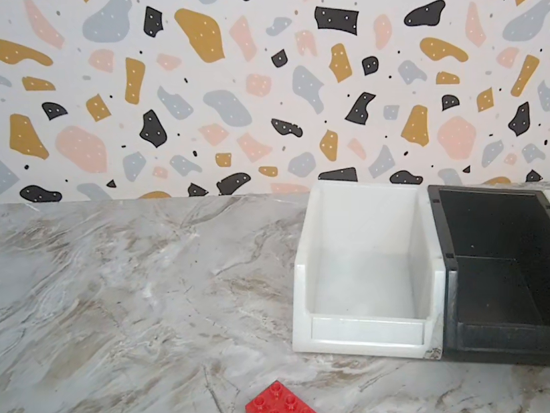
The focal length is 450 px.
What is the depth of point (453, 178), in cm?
67.4
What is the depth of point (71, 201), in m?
0.61
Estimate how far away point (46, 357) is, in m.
0.38
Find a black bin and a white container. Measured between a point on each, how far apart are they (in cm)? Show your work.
Black bin: pixel (520, 247), depth ≈ 49.3 cm
White container: pixel (369, 255), depth ≈ 50.5 cm
Difference across the image ≈ 16.6 cm
Depth difference = 50.5 − 49.3 = 1.2 cm
Straight-line distance = √(difference across the image² + depth difference²) = √(16.6² + 1.2²) = 16.6 cm
